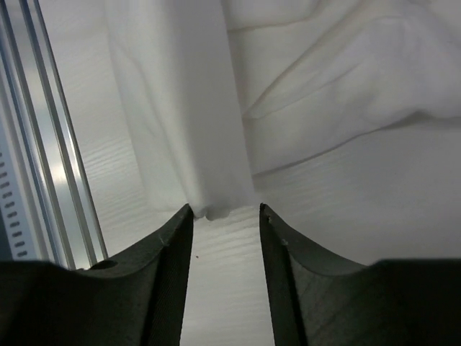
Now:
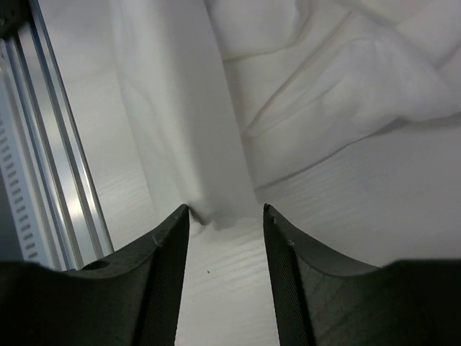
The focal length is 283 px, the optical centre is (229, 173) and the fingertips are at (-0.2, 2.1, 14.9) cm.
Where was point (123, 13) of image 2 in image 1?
out of view
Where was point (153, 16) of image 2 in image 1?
out of view
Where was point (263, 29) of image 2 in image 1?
out of view
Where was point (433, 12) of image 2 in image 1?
out of view
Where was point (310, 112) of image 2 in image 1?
[322, 96]
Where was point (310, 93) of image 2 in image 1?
[324, 75]
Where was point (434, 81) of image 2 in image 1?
out of view
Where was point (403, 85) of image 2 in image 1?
[429, 75]
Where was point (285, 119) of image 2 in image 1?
[293, 102]
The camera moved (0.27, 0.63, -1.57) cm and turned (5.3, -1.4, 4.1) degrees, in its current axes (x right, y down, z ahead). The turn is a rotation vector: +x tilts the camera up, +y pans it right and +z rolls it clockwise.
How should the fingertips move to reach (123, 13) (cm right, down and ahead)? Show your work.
Match in image 1: out of view, so can't triangulate
Depth: about 17.4 cm
Right of the camera: about -6.6 cm
Down from the camera: about -10.0 cm
Offset = (right, down, depth) - fingertips = (-6.6, -10.0, 17.4) - (-0.2, 2.1, 14.9) = (-6.4, -12.1, 2.5) cm
If I closed now, would that point be between the fingertips? no
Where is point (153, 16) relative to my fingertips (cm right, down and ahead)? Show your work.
Match in image 1: out of view, so can't triangulate
Depth: about 15.6 cm
Right of the camera = (x - centre x) * depth / focal length = (153 - 229) * 15.6 / 283 = -4.2 cm
Down from the camera = (y - centre y) * depth / focal length = (16 - 173) * 15.6 / 283 = -8.7 cm
Offset = (right, down, depth) - fingertips = (-4.2, -8.7, 15.6) - (-0.2, 2.1, 14.9) = (-4.0, -10.8, 0.7) cm
If I closed now, would that point be between the fingertips? no
